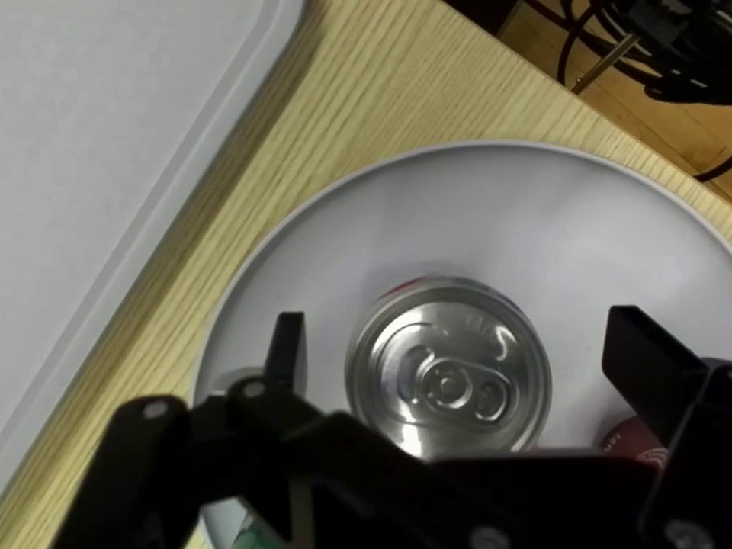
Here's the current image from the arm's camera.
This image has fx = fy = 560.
Q: In terms of depth, which comes first from the camera: the spot at x=711, y=127 or the spot at x=467, y=338? Return JSON.
A: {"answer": "spot at x=467, y=338"}
Q: What's the range from the camera to the spot at x=162, y=276 in centimetres? Return JSON.
A: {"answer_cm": 25.7}
Q: How far apart are the silver can at x=449, y=367 and the spot at x=711, y=127 in real space, point to point in centimetres? Return JSON.
A: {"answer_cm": 99.0}
